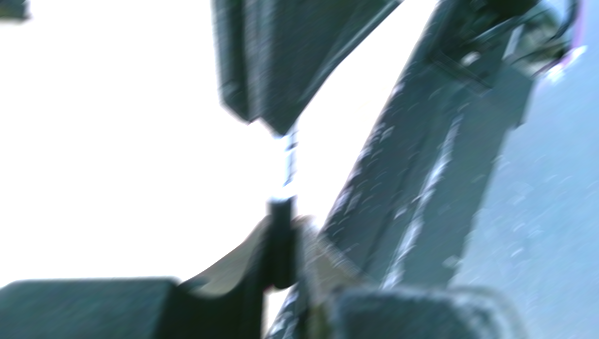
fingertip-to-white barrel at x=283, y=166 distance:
53 millimetres
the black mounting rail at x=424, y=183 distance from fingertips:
152 millimetres
